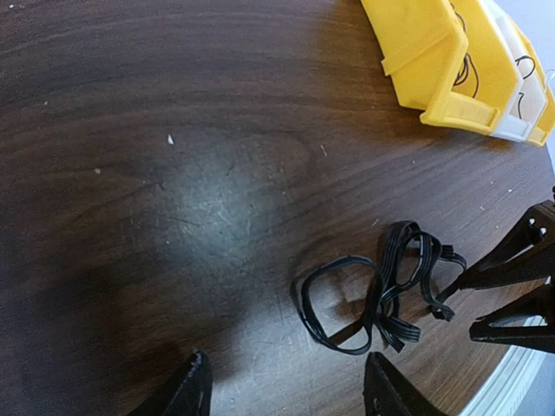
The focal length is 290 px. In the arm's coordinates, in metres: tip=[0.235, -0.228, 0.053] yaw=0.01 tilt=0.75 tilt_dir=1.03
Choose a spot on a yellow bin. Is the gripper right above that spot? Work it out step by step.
Yellow bin: pixel (422, 38)
Where the gripper would land: (247, 340)
Offset right in the image ~ 0.103 m
Offset up in the image ~ 0.190 m
Image right, in the arm's axes = (cos(yaw), sin(yaw)) = (cos(0.01), sin(0.01)) = (1.000, 0.010)
Image up, in the arm's axes = (-sin(yaw), cos(yaw)) = (-0.010, 1.000)
Move = offset right * image right + offset up * image up = 0.103 * (1.000, 0.010) + 0.190 * (-0.010, 1.000) = (0.101, 0.191) m
New position = tip + move = (0.235, -0.228) + (0.101, 0.191) = (0.336, -0.037) m
Length of the move = sqrt(0.101**2 + 0.191**2) = 0.216 m
Lined up (within 0.02 m)? 0.216 >= 0.02, so no
